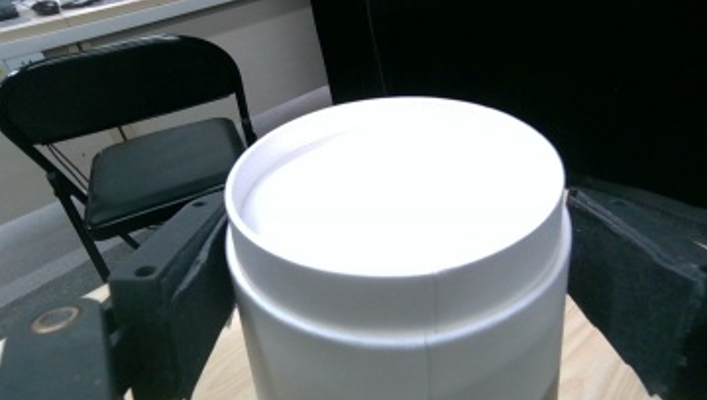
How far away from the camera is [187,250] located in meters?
0.076

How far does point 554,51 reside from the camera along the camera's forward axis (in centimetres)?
104.6

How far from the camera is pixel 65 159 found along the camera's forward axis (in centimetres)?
126.7

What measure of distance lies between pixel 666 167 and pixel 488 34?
1.834ft

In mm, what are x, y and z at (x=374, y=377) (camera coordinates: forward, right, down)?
(65, 3, 27)

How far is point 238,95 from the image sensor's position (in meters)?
0.943

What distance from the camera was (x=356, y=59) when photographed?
1419 mm

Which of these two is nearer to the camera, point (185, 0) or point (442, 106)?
point (442, 106)

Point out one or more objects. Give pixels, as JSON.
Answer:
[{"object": "top cup", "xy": [397, 246]}]

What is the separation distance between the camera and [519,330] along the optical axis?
0.066m

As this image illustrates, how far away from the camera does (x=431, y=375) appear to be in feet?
0.212

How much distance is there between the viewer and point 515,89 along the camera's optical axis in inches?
46.19

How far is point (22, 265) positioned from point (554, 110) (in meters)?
1.671

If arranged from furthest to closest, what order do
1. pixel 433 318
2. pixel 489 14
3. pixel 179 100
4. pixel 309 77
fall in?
pixel 309 77 → pixel 489 14 → pixel 179 100 → pixel 433 318

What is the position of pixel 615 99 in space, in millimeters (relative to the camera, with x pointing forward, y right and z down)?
(1008, 636, -245)

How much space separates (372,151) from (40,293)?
5.142 ft

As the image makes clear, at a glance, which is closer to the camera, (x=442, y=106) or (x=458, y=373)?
(x=458, y=373)

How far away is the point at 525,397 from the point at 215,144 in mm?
1151
